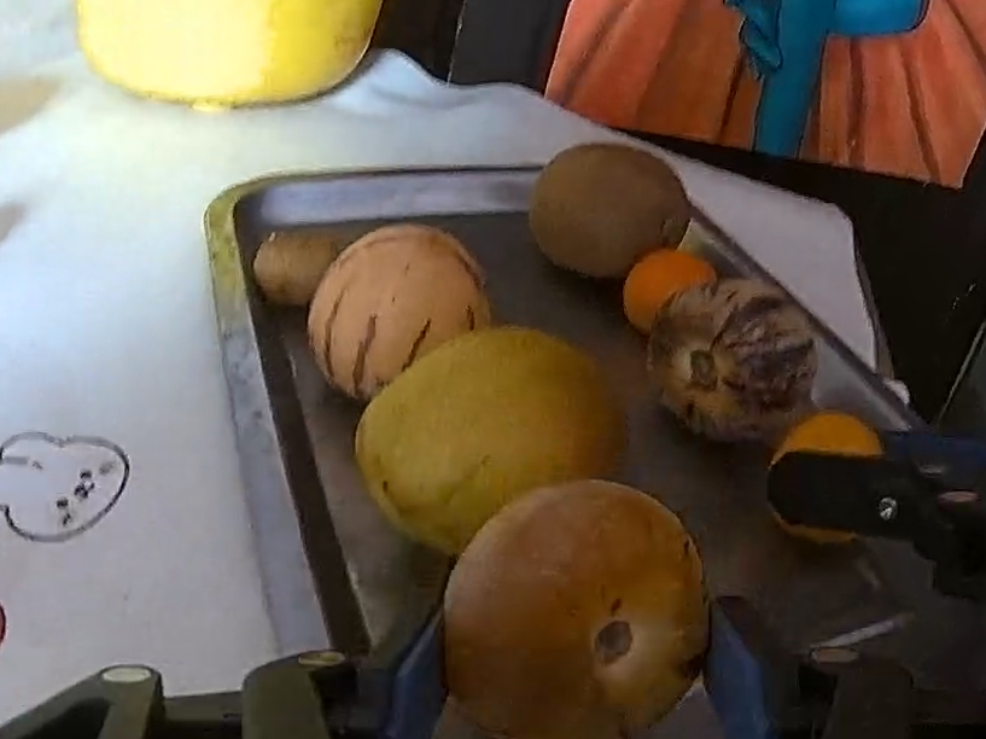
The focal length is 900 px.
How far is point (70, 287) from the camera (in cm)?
26.8
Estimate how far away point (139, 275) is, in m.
0.283
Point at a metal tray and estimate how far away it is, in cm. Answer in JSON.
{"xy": [337, 570], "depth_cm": 19.5}
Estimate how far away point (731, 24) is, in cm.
83.3
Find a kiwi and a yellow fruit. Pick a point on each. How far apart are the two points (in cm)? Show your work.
Kiwi: pixel (605, 205), depth ≈ 31.7 cm
Yellow fruit: pixel (505, 412), depth ≈ 18.8 cm
Offset in the image plane ≈ 7.7 cm
Depth offset = 31.7 - 18.8 = 12.9 cm
Distance = √(offset in the image plane² + depth offset²) = √(7.7² + 12.9²) = 15.0 cm
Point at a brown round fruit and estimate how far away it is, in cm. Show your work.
Pixel: (571, 609)
Opposite edges: (444, 629), (706, 607)
Size in the image = √((706 - 444)² + (629 - 607)²) = 263 px
Physical size ≈ 4.1 cm
Depth = focal length · physical size / size in the image = 900 · 4.1 / 263 = 14.0 cm
